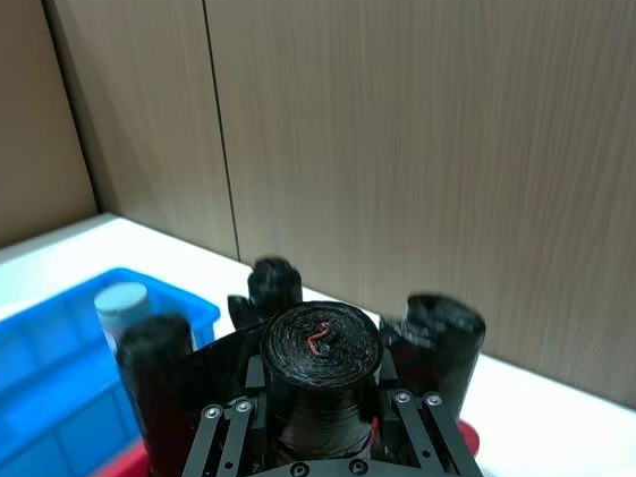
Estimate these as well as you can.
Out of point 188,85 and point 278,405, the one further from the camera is point 188,85.
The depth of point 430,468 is 11.3 centimetres.
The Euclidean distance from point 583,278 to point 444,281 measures 12.6 centimetres.
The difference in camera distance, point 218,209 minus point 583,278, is 28.3 centimetres.
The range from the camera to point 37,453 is 30.9 centimetres.
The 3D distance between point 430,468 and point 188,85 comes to 58.5 centimetres.
